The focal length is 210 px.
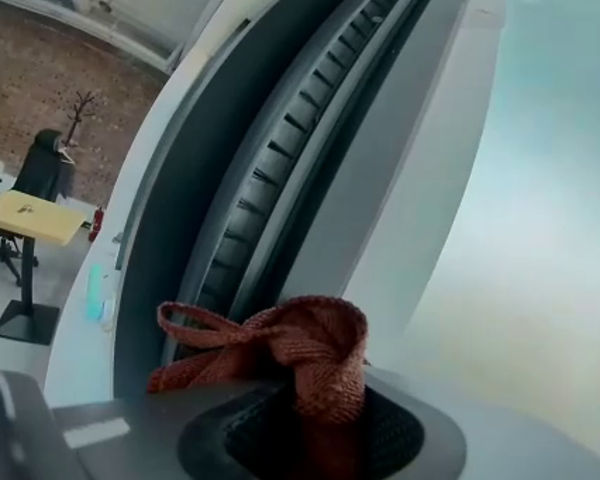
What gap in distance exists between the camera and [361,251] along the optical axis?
134 millimetres

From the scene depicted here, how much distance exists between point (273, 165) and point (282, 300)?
6.6 cm

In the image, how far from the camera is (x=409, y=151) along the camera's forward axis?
5.12 inches

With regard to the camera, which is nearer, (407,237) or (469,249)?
(469,249)

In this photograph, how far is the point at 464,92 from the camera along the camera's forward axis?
113 millimetres

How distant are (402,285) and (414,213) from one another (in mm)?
45

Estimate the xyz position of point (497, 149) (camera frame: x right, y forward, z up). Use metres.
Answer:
(0.115, 0.092, 0.057)

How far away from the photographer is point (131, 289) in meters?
0.103

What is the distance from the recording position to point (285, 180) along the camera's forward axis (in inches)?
3.84

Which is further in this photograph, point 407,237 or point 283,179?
point 407,237

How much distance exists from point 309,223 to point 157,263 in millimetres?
85

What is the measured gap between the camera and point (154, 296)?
10.8cm

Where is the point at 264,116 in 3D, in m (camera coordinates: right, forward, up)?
(-0.018, 0.098, 0.061)

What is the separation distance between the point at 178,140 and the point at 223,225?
0.055 m

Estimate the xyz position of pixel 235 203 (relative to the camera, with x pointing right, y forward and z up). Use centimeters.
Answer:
(-2.7, 8.9, 1.5)

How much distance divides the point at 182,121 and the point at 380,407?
157mm

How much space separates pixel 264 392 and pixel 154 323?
85 millimetres

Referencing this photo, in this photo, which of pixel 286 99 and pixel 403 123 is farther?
pixel 403 123

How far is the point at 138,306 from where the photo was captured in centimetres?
10.5

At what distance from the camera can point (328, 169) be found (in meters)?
0.103

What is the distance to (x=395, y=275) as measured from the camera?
0.381 feet
